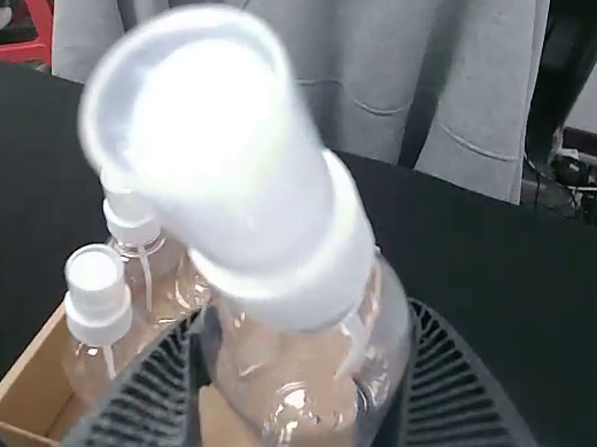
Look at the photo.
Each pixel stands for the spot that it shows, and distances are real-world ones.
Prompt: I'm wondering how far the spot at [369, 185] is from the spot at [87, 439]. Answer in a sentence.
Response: The distance of the spot at [87, 439] from the spot at [369, 185] is about 33.4 cm.

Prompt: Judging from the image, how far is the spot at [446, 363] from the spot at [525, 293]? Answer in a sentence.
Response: The real-world distance between the spot at [446, 363] and the spot at [525, 293] is approximately 26.4 cm.

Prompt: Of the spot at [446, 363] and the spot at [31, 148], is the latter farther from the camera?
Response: yes

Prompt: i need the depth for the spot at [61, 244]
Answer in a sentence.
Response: The distance from the camera to the spot at [61, 244] is 35.6 cm.

